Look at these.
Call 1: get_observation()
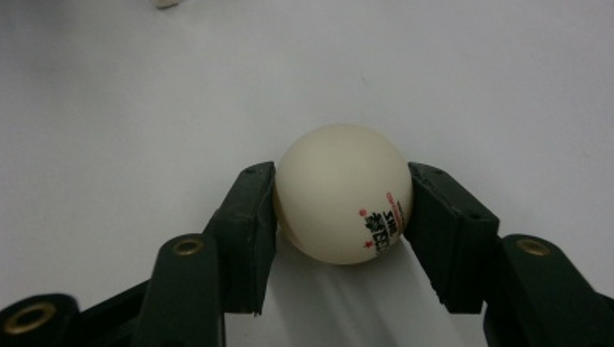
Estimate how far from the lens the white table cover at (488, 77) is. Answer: 142 millimetres
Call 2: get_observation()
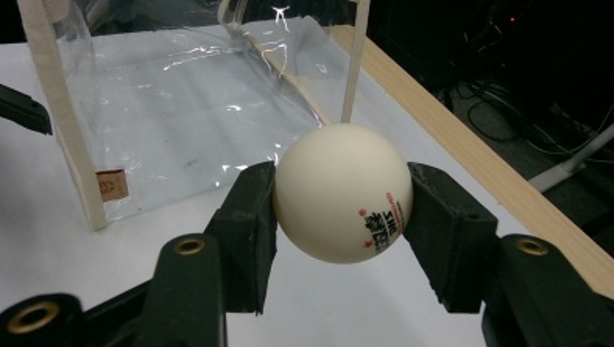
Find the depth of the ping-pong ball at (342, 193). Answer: 72 millimetres
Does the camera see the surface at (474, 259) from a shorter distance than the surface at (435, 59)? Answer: yep
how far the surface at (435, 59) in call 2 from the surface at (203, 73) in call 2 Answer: 1420 millimetres
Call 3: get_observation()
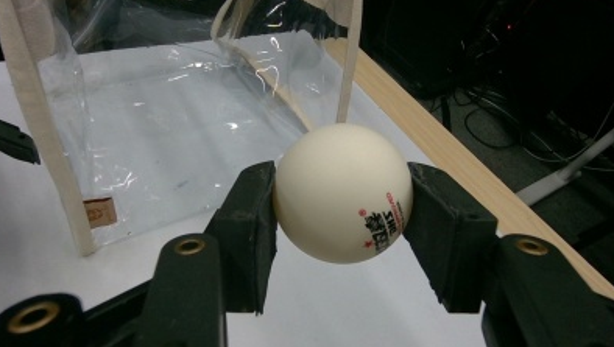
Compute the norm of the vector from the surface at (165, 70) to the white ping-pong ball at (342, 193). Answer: 411 millimetres
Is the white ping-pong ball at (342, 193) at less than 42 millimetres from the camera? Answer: nope
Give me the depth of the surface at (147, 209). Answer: 298 millimetres
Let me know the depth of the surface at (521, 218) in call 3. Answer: 404 millimetres
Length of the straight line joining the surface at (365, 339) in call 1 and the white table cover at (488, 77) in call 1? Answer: 117 millimetres
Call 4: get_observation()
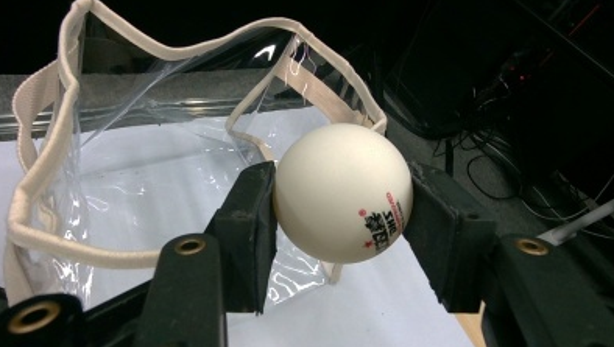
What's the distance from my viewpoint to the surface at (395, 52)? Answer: 1467 millimetres
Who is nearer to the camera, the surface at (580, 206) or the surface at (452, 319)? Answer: the surface at (452, 319)
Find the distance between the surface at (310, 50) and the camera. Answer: 358 millimetres
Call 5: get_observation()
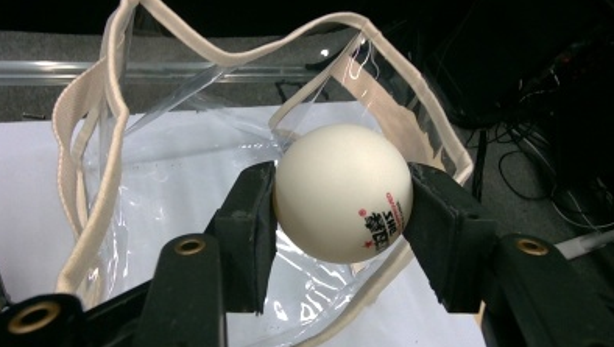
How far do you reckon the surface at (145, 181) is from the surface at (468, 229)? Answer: 341 millimetres
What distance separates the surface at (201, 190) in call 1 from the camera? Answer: 117 millimetres
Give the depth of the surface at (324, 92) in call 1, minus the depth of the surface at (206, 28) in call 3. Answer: -280 millimetres
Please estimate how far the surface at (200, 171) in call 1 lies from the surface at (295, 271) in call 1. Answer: 48 millimetres
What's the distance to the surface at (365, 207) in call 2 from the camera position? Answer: 72 millimetres
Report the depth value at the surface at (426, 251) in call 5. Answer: 84 millimetres
